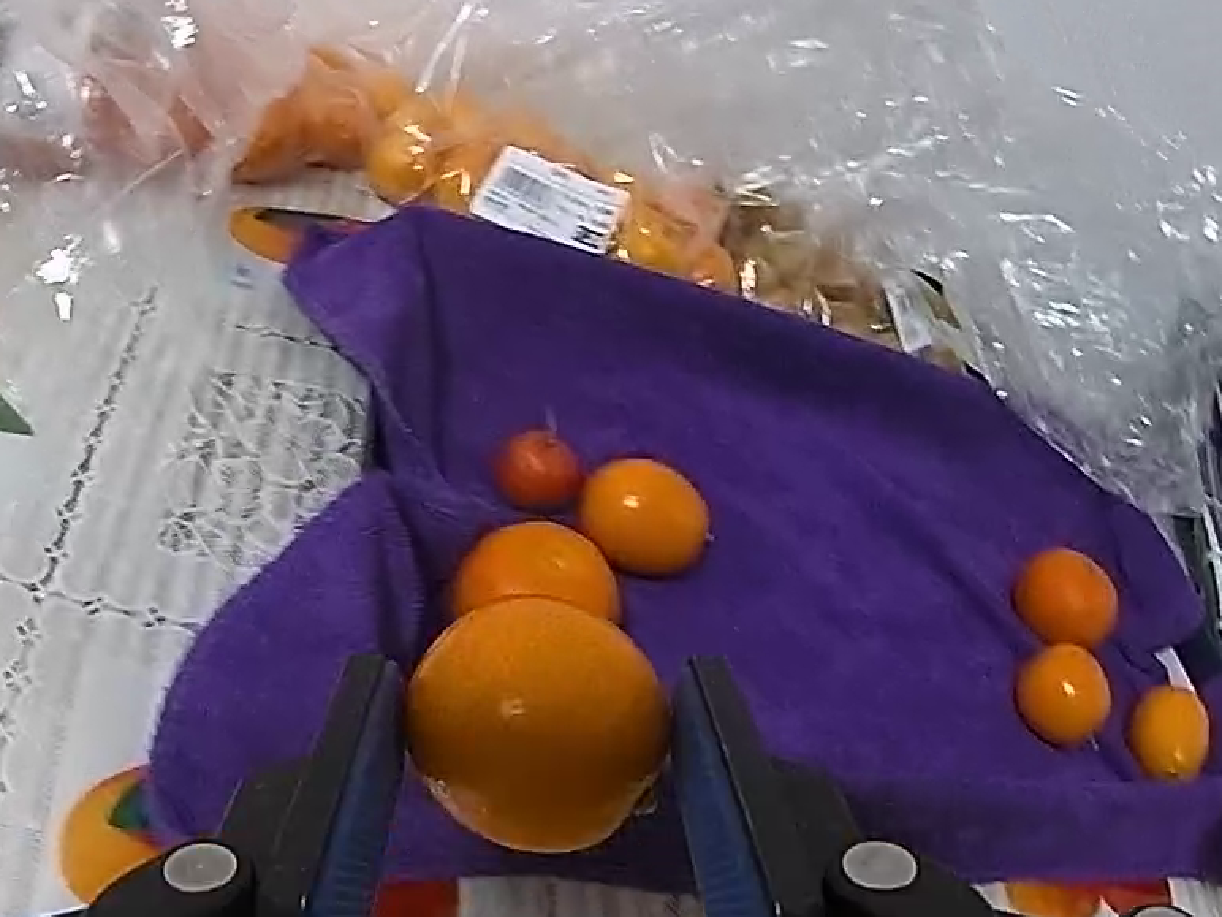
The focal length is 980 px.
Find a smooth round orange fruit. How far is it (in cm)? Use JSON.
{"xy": [537, 710], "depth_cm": 10.9}
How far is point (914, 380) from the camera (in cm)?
38.3
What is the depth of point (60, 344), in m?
0.272
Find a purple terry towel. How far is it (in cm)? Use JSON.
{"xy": [880, 504], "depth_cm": 34.9}
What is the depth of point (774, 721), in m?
0.256
